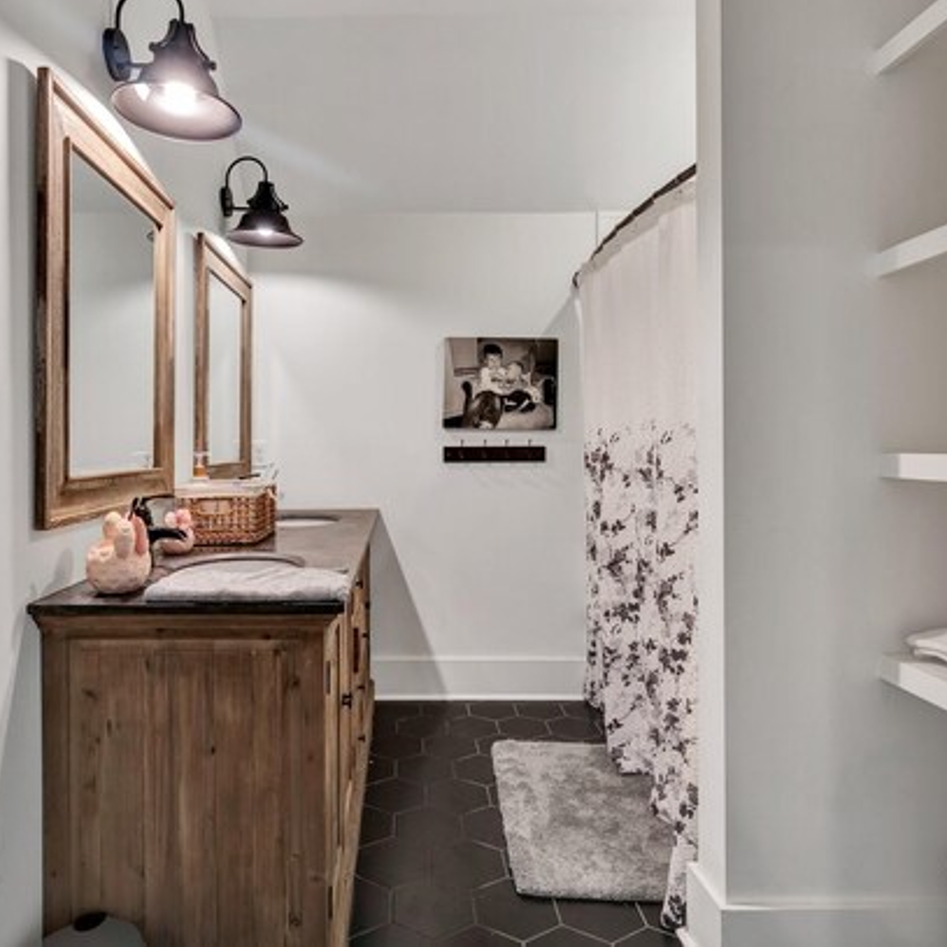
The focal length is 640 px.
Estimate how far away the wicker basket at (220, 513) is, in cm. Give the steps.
Endpoints: (174, 504), (277, 504)
Actual size: about 31.0 cm
Apparent size = 277 - 174 = 103 px
Depth = focal length * actual size / apparent size = 640 * 31.0 / 103 = 192.6 cm
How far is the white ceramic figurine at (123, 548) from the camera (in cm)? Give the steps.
Endpoints: (116, 511), (116, 595)
Actual size: about 17.7 cm
Apparent size = 595 - 511 = 84 px
Depth = focal length * actual size / apparent size = 640 * 17.7 / 84 = 134.9 cm
